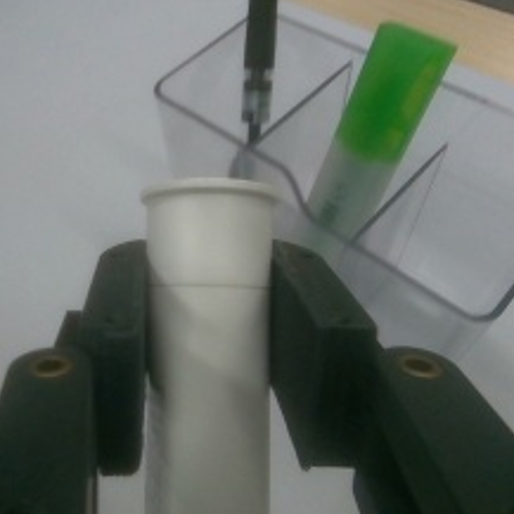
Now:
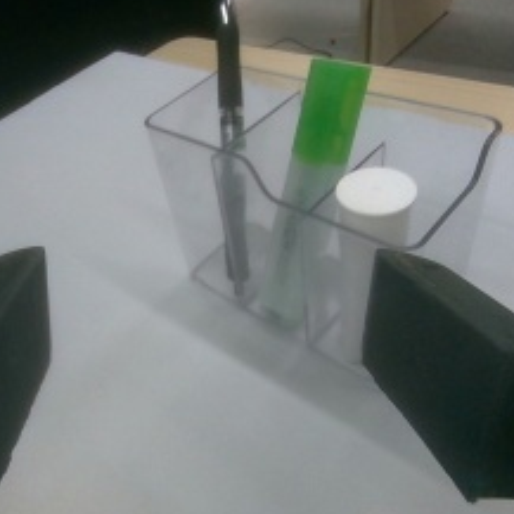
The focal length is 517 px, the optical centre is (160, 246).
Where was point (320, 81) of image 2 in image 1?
[385, 59]
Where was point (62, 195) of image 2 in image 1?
[37, 127]
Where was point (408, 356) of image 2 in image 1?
on the gripper
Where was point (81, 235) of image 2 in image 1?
[61, 184]
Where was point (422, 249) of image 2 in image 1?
[498, 315]
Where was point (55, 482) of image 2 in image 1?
hidden
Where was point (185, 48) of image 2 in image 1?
out of view
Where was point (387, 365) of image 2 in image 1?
on the gripper
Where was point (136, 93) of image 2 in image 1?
out of view
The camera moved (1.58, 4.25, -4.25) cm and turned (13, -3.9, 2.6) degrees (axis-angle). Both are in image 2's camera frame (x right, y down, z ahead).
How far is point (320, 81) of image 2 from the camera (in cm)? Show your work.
In image 1: (385, 59)
Lens distortion: small
Without the rotation = (385, 59) rotated by (-13, 3.9, -2.6) degrees = (408, 170)
Parallax in y = 170 − 81 = 89 px
Pixels from centre = 170 − 246 = -76 px
Depth = (focal length × move down − pixels from centre × move ahead) ÷ parallax = (517 × 4.25 − (-76) × (-4.25)) ÷ 89 = (2197.25 − 323) ÷ 89 = 1874.25 ÷ 89 = 21.1 cm
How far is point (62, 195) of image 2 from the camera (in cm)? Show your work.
In image 1: (37, 127)
Lens distortion: small
Without the rotation = (37, 127) rotated by (-13, 3.9, -2.6) degrees = (74, 252)
Parallax in y = 252 − 195 = 57 px
Pixels from centre = 252 − 246 = 6 px
Depth = (focal length × move down − pixels from centre × move ahead) ÷ parallax = (517 × 4.25 − 6 × (-4.25)) ÷ 57 = (2197.25 − (-25.5)) ÷ 57 = 2222.75 ÷ 57 = 39.0 cm
